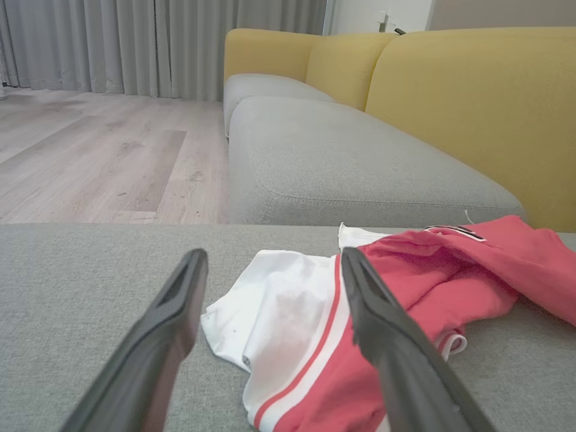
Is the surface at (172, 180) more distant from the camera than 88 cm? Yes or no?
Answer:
yes
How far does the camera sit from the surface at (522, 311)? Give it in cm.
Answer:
26.2
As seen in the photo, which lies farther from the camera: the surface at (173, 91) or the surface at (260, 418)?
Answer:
surface at (173, 91)
